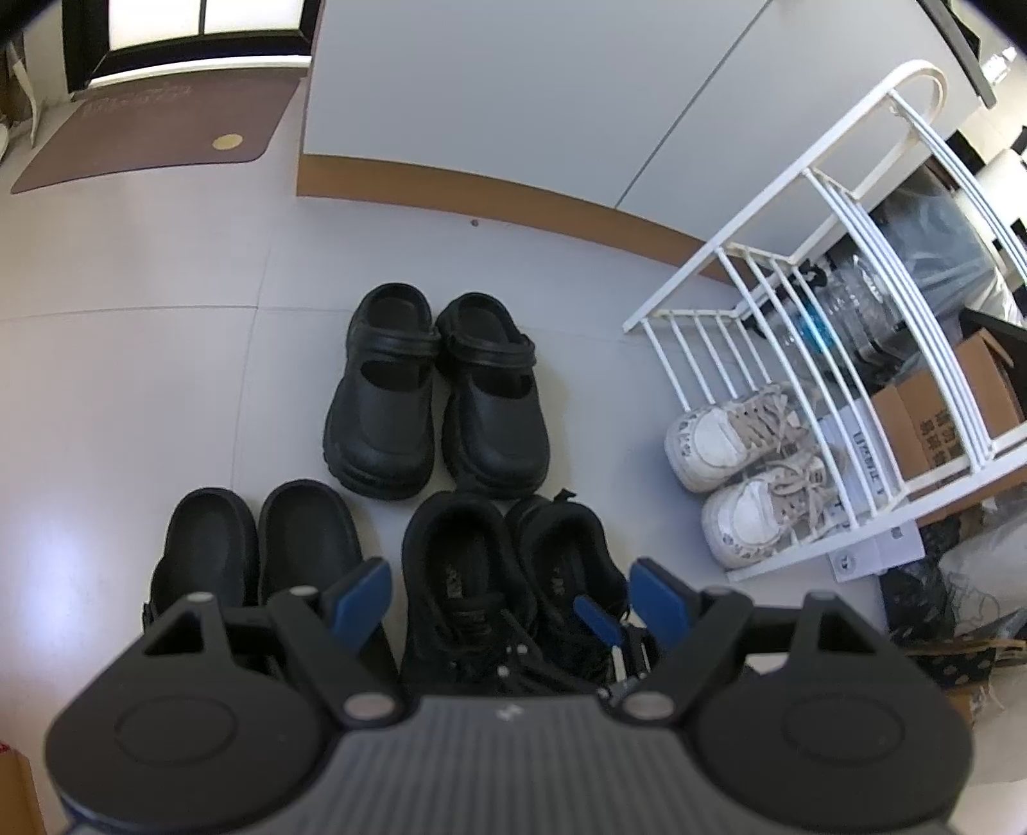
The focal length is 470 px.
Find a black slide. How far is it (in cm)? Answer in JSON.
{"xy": [493, 427], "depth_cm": 46.9}
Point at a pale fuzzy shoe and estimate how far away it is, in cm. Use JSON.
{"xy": [711, 442], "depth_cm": 53.9}
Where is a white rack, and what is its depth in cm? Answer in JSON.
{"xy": [736, 346], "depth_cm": 79.9}
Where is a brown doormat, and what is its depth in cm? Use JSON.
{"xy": [219, 114], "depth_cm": 60.1}
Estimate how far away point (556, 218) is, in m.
0.706
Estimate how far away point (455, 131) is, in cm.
52.0
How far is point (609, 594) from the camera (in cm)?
44.2
